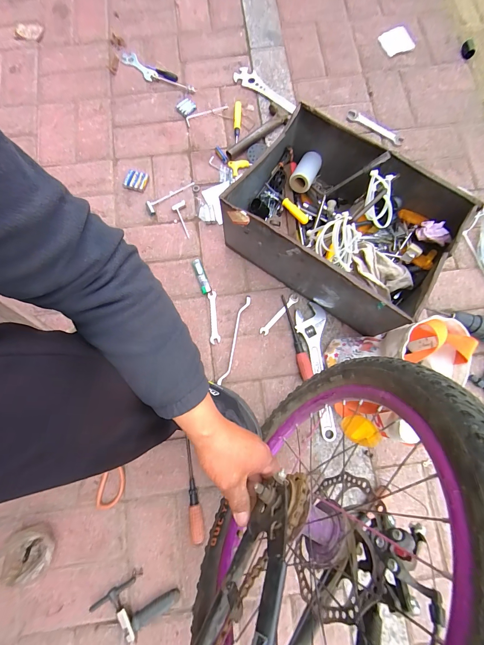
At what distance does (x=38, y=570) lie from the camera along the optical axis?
493 mm

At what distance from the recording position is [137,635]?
486 mm

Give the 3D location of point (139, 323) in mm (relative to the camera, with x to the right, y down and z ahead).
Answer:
(-107, 1, 289)

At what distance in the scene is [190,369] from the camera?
316 mm

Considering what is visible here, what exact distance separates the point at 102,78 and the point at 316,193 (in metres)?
0.66

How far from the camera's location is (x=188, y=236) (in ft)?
2.22

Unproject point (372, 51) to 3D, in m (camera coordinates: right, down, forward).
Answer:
(0.367, -0.761, 0.777)

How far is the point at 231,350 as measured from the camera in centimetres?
61.8

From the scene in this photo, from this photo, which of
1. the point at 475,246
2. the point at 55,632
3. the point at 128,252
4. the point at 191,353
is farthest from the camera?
the point at 475,246

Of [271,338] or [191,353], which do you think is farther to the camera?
[271,338]

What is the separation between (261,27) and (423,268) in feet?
2.88

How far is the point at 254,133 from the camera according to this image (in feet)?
2.38

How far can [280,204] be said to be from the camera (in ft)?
2.17

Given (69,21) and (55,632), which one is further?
(69,21)

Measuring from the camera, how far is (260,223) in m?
0.50

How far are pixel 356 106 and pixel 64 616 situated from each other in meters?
1.28

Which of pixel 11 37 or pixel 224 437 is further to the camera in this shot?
pixel 11 37

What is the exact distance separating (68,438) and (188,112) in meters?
0.84

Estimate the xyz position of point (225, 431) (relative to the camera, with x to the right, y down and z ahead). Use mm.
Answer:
(-20, 134, 341)

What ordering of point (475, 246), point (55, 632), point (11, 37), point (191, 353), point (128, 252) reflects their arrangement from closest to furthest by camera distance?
point (128, 252), point (191, 353), point (55, 632), point (475, 246), point (11, 37)

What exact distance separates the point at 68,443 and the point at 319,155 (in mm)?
701

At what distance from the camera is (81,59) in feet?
2.55

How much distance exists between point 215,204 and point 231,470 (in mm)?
597
